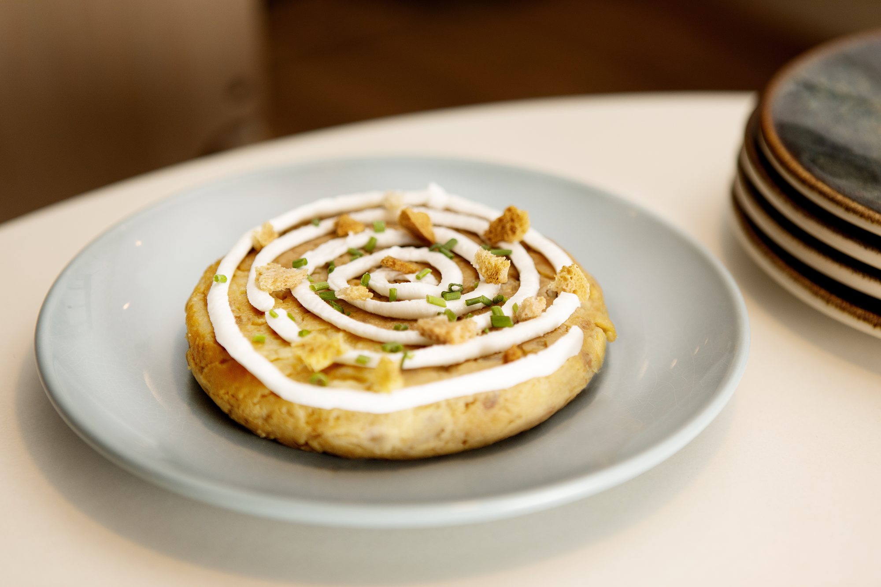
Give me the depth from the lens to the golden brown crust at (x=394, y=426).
35.0 centimeters.
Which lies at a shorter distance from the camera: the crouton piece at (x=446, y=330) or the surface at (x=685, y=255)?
The crouton piece at (x=446, y=330).
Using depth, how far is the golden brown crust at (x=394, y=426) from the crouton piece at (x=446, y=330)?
3.7 centimeters.
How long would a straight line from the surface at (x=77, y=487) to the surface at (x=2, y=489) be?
2.3 centimeters.
